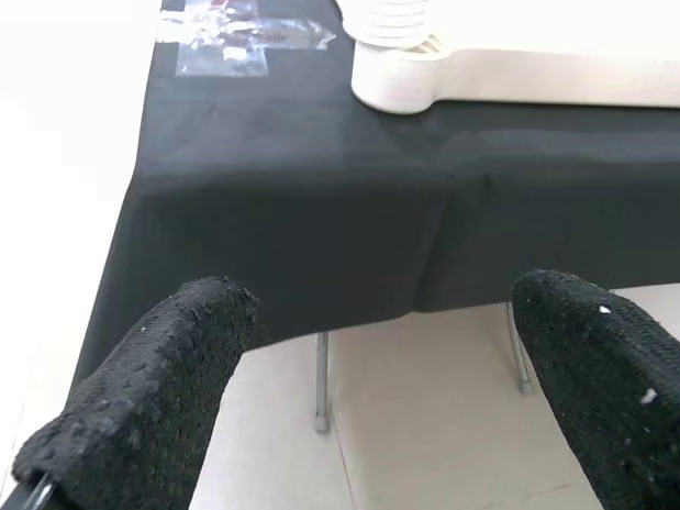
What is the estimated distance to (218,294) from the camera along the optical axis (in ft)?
0.287

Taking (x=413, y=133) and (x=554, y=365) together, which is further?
(x=413, y=133)

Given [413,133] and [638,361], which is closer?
[638,361]

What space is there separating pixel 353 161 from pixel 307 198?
0.032m

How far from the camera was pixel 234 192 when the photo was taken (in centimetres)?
22.4

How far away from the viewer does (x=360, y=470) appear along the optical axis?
2.786ft

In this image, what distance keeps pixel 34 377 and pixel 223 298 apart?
1.003 m

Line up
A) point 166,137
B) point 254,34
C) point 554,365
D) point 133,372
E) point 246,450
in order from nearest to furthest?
1. point 133,372
2. point 554,365
3. point 166,137
4. point 254,34
5. point 246,450

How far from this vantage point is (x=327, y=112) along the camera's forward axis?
267 mm

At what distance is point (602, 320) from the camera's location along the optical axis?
0.235 ft

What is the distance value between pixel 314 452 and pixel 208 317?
2.840ft

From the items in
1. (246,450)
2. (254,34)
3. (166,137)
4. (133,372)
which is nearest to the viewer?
(133,372)

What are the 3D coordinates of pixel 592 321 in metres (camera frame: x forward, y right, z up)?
(0.073, 0.042, -0.011)

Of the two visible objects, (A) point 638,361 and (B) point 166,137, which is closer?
(A) point 638,361

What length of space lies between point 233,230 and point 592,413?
195 mm

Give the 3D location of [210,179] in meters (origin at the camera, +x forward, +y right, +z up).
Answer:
(0.221, -0.064, 0.037)

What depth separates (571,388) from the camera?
0.257 ft

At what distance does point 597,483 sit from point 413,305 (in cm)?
26.2

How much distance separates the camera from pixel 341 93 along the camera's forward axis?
0.283 metres

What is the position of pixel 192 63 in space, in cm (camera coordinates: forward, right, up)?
(28.6, -9.5, 12.3)

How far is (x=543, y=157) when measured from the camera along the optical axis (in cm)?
26.7

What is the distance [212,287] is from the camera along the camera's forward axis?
0.293 ft

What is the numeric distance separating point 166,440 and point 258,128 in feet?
0.683
